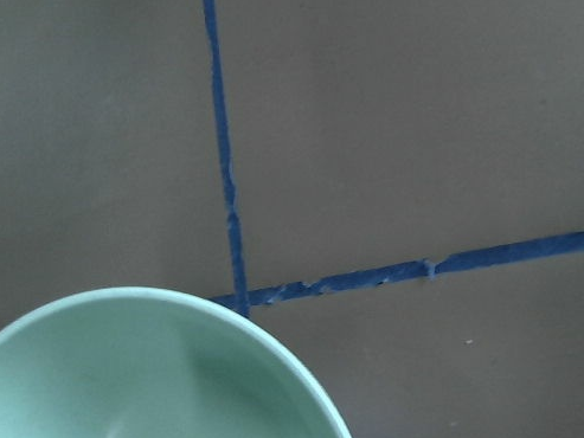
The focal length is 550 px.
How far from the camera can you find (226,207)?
382 millimetres

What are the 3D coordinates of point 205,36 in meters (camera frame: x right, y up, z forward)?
(-0.064, 0.135, 0.413)

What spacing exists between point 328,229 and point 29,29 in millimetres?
374

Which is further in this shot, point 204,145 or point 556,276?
point 204,145

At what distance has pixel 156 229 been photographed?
0.412m

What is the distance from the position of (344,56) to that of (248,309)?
175 mm

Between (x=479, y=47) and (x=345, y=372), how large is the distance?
0.663ft

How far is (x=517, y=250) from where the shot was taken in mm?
282

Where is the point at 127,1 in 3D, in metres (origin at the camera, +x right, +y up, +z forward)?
(-0.135, 0.178, 0.461)

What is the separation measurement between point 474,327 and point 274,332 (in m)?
0.126

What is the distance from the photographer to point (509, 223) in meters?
0.285

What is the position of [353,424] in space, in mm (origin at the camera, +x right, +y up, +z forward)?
(36, -120, 315)

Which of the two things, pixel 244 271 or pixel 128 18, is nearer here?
pixel 244 271

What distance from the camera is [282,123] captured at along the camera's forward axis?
0.367 metres

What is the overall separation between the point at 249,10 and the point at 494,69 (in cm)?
18.3

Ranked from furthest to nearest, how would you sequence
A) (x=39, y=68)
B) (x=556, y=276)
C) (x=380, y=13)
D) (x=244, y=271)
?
(x=39, y=68) → (x=244, y=271) → (x=380, y=13) → (x=556, y=276)

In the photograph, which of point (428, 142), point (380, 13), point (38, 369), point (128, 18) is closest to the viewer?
point (38, 369)

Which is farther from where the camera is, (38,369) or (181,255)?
(181,255)

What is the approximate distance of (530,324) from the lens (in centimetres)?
27.3

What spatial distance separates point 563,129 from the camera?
0.278m

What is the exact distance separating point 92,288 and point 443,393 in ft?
0.927

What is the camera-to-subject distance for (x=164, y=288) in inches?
15.79

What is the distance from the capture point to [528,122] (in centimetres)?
28.7
